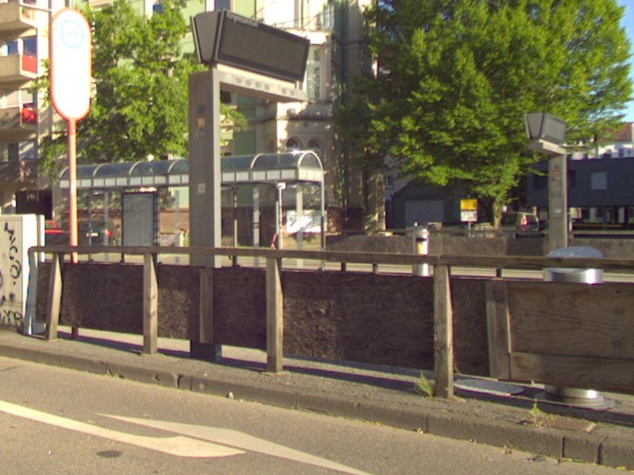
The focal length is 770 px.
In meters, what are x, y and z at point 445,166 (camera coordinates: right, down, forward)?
(4.83, -2.72, 31.74)

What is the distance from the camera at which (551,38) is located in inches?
1198

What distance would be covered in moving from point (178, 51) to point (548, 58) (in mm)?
14822

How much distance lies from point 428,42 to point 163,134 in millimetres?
11234

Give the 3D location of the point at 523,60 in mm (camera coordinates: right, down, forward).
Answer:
(7340, -6348, 30264)

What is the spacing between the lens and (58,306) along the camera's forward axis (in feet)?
25.9

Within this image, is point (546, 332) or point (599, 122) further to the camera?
point (599, 122)

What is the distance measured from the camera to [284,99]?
837cm

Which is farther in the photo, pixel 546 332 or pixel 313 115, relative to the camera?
pixel 313 115

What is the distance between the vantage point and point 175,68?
3347 cm

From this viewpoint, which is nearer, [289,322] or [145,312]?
[289,322]

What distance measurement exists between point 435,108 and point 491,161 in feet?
16.8

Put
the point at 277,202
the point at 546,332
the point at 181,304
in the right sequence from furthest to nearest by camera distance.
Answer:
the point at 277,202, the point at 181,304, the point at 546,332

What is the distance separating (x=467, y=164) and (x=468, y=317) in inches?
1120

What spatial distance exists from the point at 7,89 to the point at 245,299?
123 ft

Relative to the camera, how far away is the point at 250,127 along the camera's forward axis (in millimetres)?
35802

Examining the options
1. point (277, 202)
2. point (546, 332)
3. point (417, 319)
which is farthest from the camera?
point (277, 202)

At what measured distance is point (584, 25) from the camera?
3308 centimetres

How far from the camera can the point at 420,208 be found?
173ft

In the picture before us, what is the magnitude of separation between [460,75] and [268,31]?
23.3 m

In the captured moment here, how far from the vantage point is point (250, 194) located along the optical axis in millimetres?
35761

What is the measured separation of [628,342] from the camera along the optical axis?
17.6 feet

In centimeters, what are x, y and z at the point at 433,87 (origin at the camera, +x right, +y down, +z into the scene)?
(417, -545, 2998)
